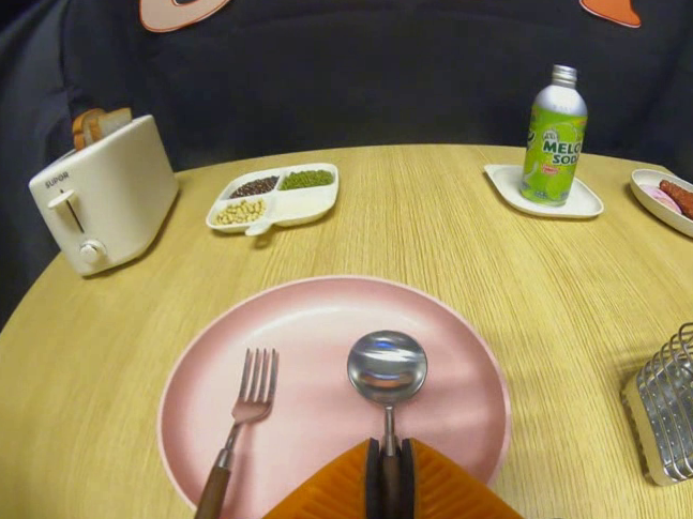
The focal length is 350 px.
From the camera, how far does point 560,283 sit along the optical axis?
25.7 cm

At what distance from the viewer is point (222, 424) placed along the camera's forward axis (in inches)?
7.14

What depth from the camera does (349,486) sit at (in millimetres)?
93

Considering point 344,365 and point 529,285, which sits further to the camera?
point 529,285

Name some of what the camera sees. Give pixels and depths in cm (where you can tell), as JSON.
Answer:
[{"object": "cream toaster", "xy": [104, 194], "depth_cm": 30.3}, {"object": "fork", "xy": [242, 413], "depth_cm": 18.5}, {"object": "metal spoon", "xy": [388, 368]}, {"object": "pink plate", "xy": [307, 313], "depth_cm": 24.9}, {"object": "green soda bottle", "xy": [554, 141], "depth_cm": 29.9}]

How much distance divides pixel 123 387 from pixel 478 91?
704 millimetres

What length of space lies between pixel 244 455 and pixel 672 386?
0.836ft

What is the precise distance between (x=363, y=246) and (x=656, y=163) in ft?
2.557

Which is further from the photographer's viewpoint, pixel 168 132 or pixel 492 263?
pixel 168 132

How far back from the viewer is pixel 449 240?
32.5cm

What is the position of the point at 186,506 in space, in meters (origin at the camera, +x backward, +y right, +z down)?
(-0.136, -0.100, 0.156)

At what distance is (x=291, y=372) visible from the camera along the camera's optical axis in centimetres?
21.2

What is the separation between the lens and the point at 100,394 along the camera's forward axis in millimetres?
211

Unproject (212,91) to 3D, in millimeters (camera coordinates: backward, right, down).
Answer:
(-608, -284, -403)

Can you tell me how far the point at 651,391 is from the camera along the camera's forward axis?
0.436ft

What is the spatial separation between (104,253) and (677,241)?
0.675 m

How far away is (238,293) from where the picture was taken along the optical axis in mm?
294
